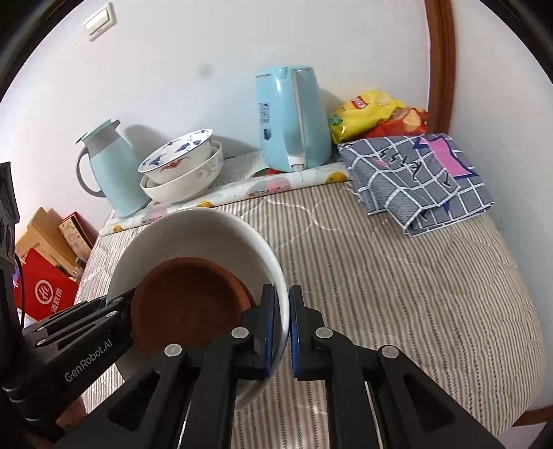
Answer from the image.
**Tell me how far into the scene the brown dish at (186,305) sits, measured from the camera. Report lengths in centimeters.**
Depth: 11.3 cm.

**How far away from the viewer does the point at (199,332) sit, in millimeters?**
It's 107 mm away.

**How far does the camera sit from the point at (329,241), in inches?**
The point at (329,241) sits about 11.6 in away.

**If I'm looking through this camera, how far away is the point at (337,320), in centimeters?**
Somewhere near 21.9 cm.

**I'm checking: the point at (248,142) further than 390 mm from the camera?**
Yep

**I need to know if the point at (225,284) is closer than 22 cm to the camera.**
Yep

